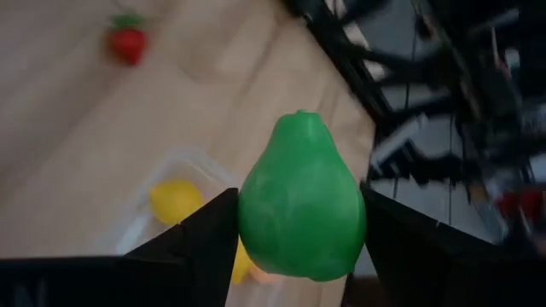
From this vantage point, how far off is the spot at x=435, y=112 in cm? Leave out the unit.
56.5
How far is it from the spot at x=20, y=186 over to the spot at x=407, y=227 in cm? Leave out the unit.
26.4
From the spot at x=435, y=112, how far is the spot at x=258, y=198 in cm? Leave out the unit.
59.3
Compute the norm of the vector from the spot at x=413, y=121 to the spot at x=189, y=143. Answer in cm. Leave out the unit.
48.4
Work out whether the spot at x=413, y=121 or the spot at x=276, y=82 is the more distant one.
spot at x=413, y=121
What is the distance between the camera and the spot at x=407, y=227 in cm? Leave out the unit.
7.3
Camera-to-spot at x=20, y=186 range in cm? Leave out the unit.
20.7
